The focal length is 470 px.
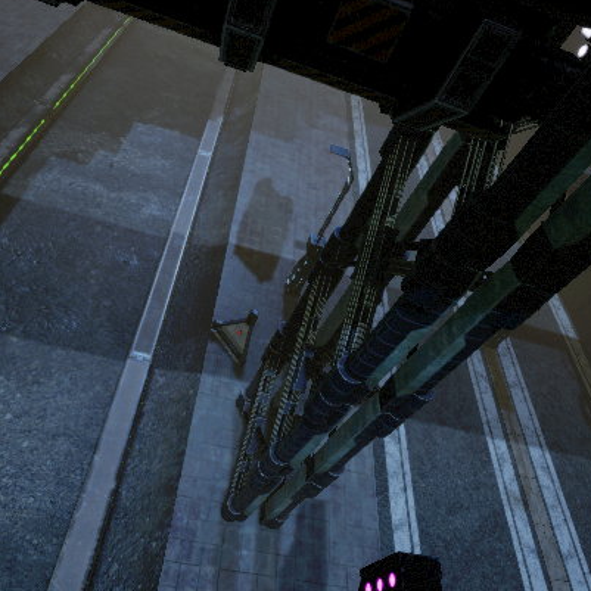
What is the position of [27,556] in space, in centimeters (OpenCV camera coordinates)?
(-566, 539, 1052)

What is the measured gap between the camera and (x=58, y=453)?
38.7 ft

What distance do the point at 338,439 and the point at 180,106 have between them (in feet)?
63.4

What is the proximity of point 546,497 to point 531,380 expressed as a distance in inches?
159

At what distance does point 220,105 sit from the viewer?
22.1 m

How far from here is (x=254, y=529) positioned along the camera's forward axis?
37.3 feet

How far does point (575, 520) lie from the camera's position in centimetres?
1460

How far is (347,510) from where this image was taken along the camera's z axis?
12.4 m

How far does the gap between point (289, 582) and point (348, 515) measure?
2103 mm

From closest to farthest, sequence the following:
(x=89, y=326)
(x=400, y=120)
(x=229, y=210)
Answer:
(x=400, y=120) → (x=89, y=326) → (x=229, y=210)

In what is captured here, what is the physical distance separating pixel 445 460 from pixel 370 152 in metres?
15.1

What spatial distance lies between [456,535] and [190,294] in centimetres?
1004

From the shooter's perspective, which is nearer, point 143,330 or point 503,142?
point 503,142

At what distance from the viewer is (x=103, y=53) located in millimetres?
22305

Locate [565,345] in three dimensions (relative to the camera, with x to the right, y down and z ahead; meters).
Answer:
(10.57, 1.81, 19.30)

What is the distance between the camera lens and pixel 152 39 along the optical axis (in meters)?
25.2

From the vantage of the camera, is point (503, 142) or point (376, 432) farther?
point (376, 432)

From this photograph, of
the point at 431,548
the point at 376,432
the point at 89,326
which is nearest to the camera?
the point at 376,432

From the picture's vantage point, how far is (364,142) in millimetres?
23904

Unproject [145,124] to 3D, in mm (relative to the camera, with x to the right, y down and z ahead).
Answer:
(-6845, -7825, 20381)

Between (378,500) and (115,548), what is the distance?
20.7 ft

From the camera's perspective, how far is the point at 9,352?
12.7 metres

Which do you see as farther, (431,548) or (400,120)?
(431,548)
